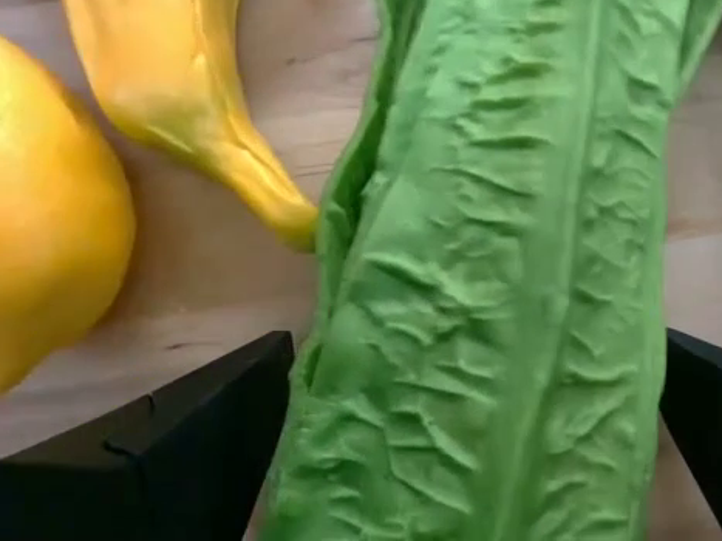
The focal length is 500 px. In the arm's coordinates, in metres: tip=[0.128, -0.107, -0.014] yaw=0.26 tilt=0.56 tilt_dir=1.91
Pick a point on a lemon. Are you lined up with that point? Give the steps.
Lemon: at (3, 217)
Going straight down, the gripper lands at: (479, 348)
Offset right in the image ≈ -0.077 m
Offset up in the image ≈ 0.019 m
Image right, in the arm's axes = (cos(yaw), sin(yaw)) = (cos(0.26), sin(0.26)) = (0.966, 0.257)
Image up, in the arm's axes = (-sin(yaw), cos(yaw)) = (-0.257, 0.966)
Move = offset right * image right + offset up * image up = -0.077 * (0.966, 0.257) + 0.019 * (-0.257, 0.966) = (-0.079, -0.001) m
Target = tip + move = (0.128, -0.107) + (-0.079, -0.001) = (0.049, -0.108) m
Distance to move = sqrt((-0.079)^2 + (-0.001)^2) = 0.079 m
Lined up (within 0.02 m)? 0.079 >= 0.02, so no
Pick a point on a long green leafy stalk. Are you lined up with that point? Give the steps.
Long green leafy stalk: at (514, 263)
Going straight down, the gripper lands at: (479, 348)
Offset right in the image ≈ 0.004 m
Offset up in the image ≈ 0.010 m
Image right, in the arm's axes = (cos(yaw), sin(yaw)) = (cos(0.26), sin(0.26)) = (0.966, 0.257)
Image up, in the arm's axes = (-sin(yaw), cos(yaw)) = (-0.257, 0.966)
Move = offset right * image right + offset up * image up = 0.004 * (0.966, 0.257) + 0.010 * (-0.257, 0.966) = (0.001, 0.011) m
Target = tip + move = (0.128, -0.107) + (0.001, 0.011) = (0.129, -0.096) m
Distance to move = sqrt(0.001^2 + 0.011^2) = 0.011 m
Lined up (within 0.02 m)? 0.011 < 0.02, so yes
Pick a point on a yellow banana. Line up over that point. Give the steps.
Yellow banana: at (190, 93)
Going straight down, the gripper lands at: (479, 348)
Offset right in the image ≈ -0.057 m
Offset up in the image ≈ 0.049 m
Image right, in the arm's axes = (cos(yaw), sin(yaw)) = (cos(0.26), sin(0.26)) = (0.966, 0.257)
Image up, in the arm's axes = (-sin(yaw), cos(yaw)) = (-0.257, 0.966)
Move = offset right * image right + offset up * image up = -0.057 * (0.966, 0.257) + 0.049 * (-0.257, 0.966) = (-0.068, 0.033) m
Target = tip + move = (0.128, -0.107) + (-0.068, 0.033) = (0.060, -0.074) m
Distance to move = sqrt((-0.068)^2 + 0.033^2) = 0.076 m
Lined up to begin with (within 0.02 m)? 0.076 >= 0.02, so no
